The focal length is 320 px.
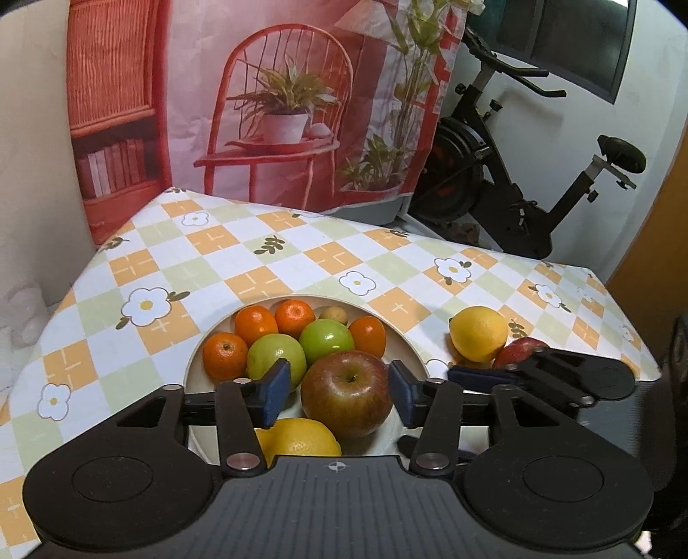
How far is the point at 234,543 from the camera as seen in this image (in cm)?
3.7

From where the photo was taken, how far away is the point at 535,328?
0.372m

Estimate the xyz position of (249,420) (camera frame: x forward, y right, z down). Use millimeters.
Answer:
(79, -23, 35)

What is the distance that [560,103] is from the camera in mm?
982

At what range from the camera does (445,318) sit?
35.7 cm

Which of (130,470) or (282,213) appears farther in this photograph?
(282,213)

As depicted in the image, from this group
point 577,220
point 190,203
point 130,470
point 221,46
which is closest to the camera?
point 130,470

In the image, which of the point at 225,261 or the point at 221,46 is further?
the point at 221,46

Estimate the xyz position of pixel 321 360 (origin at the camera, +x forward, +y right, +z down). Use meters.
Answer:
(0.216, -0.011, 0.047)

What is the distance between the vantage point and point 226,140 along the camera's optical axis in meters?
0.676

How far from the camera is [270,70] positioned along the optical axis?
0.619 meters

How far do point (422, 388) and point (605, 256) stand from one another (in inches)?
61.05

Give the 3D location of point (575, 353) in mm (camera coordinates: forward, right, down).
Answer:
(178, 168, 45)

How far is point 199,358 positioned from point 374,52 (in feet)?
3.092

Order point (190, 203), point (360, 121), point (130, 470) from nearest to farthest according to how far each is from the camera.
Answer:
point (130, 470), point (190, 203), point (360, 121)

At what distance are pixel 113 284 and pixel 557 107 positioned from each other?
1.630 meters

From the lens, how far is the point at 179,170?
0.634 meters

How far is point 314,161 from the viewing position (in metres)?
0.900

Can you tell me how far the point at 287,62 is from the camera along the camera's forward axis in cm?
63.0

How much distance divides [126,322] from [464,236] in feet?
4.829

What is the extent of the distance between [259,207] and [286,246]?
0.382 ft

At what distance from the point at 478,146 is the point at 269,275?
116.0 cm

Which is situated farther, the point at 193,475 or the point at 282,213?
the point at 282,213
